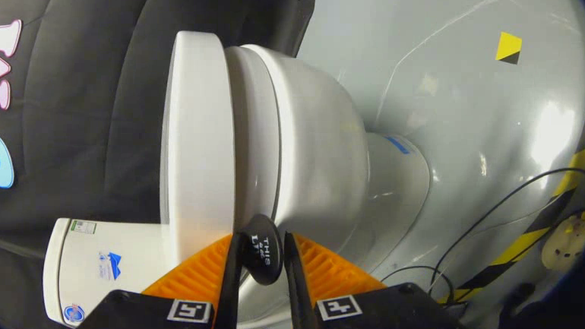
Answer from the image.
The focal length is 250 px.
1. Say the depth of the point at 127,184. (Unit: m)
about 0.766 m
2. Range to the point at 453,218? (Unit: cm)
about 28.9 cm
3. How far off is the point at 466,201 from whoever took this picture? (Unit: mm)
about 276 mm
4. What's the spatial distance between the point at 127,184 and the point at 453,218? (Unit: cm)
about 95.1 cm
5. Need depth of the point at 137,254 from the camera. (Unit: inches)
about 14.4 in
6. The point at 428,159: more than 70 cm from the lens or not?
no
